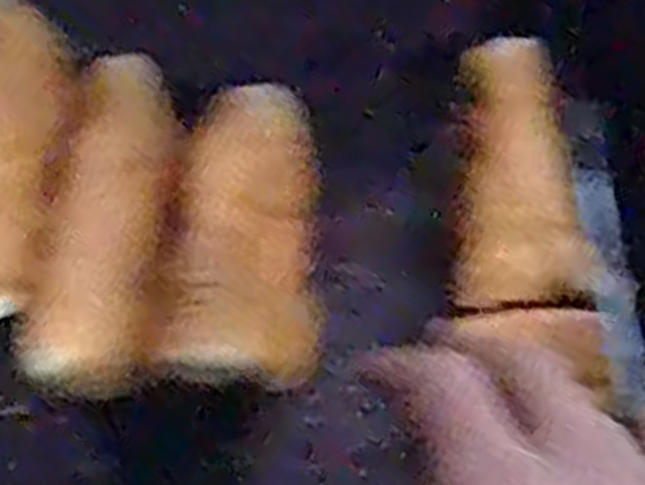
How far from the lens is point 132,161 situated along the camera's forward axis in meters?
0.513

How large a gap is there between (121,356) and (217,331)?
4.4 cm

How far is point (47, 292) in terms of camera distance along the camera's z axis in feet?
1.598

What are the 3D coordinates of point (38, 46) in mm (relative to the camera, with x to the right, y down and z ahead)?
(-127, -87, 512)

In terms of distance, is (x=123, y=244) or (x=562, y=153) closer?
(x=123, y=244)

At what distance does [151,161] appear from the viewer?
516mm

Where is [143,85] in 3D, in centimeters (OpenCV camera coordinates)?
(-8.4, -7.4, 54.2)

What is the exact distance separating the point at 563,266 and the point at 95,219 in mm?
215

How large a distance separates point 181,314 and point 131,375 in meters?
0.033

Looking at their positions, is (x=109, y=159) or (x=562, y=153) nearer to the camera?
(x=109, y=159)

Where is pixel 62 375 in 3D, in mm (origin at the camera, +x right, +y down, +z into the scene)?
(-107, 55, 471)

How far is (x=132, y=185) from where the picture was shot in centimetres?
50.6

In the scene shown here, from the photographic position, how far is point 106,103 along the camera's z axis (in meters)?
0.526

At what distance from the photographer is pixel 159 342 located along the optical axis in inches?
19.17

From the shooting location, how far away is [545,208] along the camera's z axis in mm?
550

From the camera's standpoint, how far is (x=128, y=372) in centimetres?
48.5

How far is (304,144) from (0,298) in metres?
0.163

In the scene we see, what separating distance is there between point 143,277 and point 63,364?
50 millimetres

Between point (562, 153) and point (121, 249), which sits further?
point (562, 153)

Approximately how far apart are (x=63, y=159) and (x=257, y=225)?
9.1cm

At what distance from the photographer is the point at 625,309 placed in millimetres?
541
